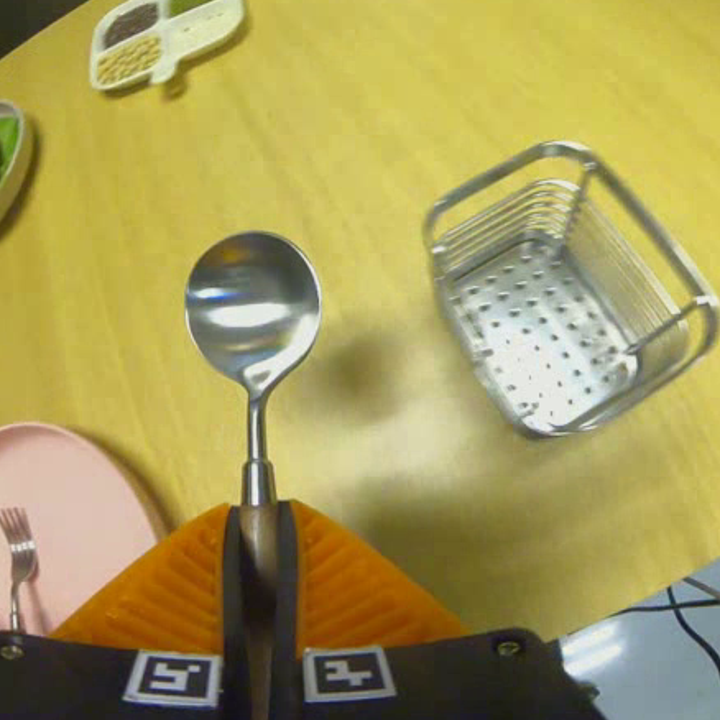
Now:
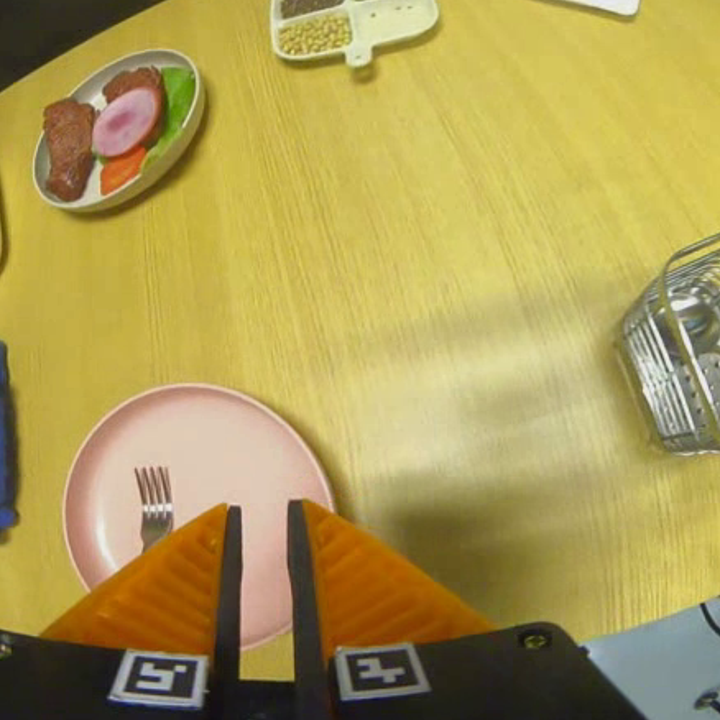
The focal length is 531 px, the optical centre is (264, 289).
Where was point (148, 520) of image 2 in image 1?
[17, 559]
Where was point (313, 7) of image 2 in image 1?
[130, 33]
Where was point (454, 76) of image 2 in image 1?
[257, 75]
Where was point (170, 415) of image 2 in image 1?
[12, 456]
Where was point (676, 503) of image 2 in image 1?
[559, 494]
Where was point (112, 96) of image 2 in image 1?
out of view
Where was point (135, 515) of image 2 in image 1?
[5, 556]
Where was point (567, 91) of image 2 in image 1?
[375, 65]
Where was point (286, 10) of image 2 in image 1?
[107, 41]
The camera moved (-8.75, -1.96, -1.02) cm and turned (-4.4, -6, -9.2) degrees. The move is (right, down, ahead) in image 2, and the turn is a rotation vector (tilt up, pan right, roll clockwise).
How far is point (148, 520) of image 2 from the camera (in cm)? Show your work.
Same point in image 1: (17, 559)
Lens distortion: too large to triangulate
Depth ≈ 33.1 cm
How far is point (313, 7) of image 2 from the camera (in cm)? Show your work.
Same point in image 1: (130, 33)
Lens distortion: too large to triangulate
Depth ≈ 45.5 cm
